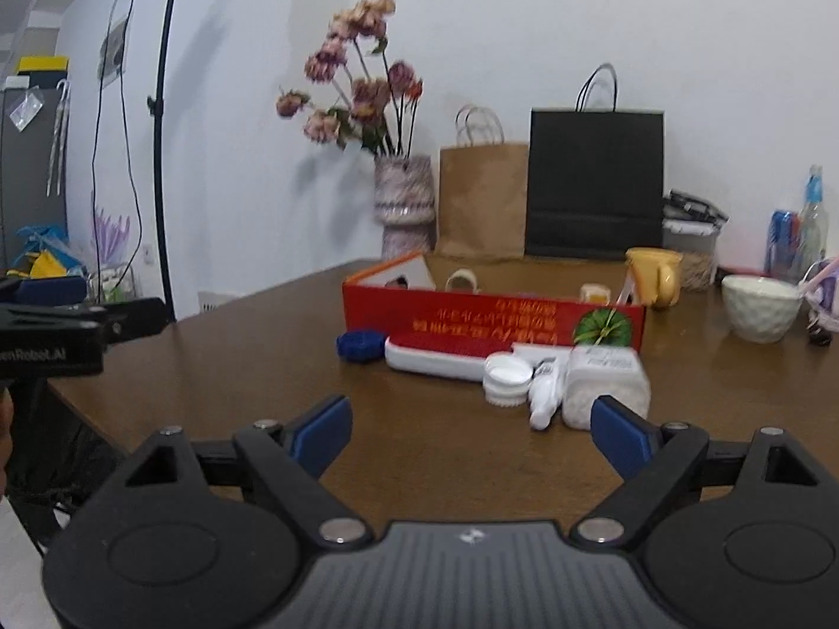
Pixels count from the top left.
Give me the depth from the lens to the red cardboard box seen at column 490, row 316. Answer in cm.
Looking through the camera, the red cardboard box seen at column 490, row 316 is about 44.1 cm away.

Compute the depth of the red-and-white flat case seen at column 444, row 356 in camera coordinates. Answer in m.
The red-and-white flat case seen at column 444, row 356 appears at a camera distance of 0.405 m.

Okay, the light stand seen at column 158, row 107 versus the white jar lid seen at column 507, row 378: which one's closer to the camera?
Out of the light stand seen at column 158, row 107 and the white jar lid seen at column 507, row 378, closest to the camera is the white jar lid.

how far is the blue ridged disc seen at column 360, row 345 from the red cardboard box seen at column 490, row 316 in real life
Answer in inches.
From the red cardboard box seen at column 490, row 316 to the blue ridged disc seen at column 360, row 345 it is 5.3 in.

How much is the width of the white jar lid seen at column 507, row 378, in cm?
The width across the white jar lid seen at column 507, row 378 works out to 3.9 cm.

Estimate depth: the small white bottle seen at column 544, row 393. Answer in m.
From the lens, the small white bottle seen at column 544, row 393 is about 0.329 m away.

